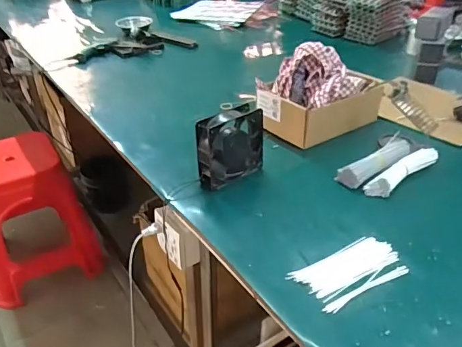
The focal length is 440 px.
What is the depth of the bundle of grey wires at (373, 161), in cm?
77.3
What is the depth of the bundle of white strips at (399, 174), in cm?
75.4
